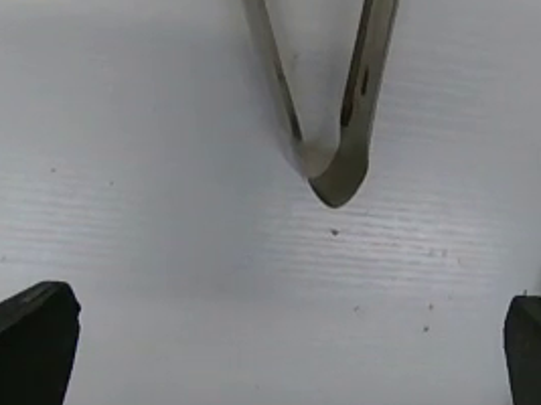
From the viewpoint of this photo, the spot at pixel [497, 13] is 10.2 inches away.
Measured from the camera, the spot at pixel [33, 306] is 5.3 inches away.
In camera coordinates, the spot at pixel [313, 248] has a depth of 11.0 inches.
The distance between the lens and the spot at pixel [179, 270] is 10.7 inches.
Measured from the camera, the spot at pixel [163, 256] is 10.6 inches away.
